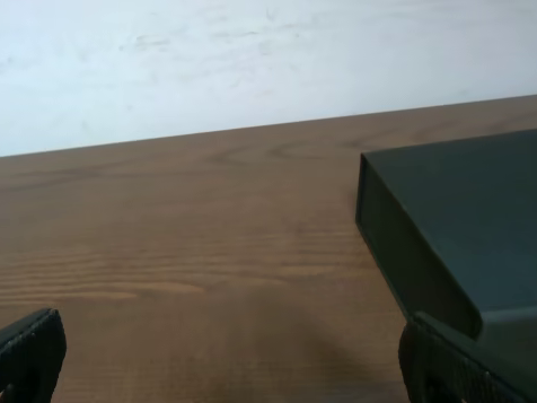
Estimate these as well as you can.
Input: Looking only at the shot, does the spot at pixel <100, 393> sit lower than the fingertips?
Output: yes
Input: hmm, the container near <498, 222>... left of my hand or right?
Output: right
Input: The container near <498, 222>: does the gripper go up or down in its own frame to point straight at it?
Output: down
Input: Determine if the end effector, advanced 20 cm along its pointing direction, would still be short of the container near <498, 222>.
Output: no
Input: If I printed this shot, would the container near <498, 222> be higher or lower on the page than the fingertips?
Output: higher
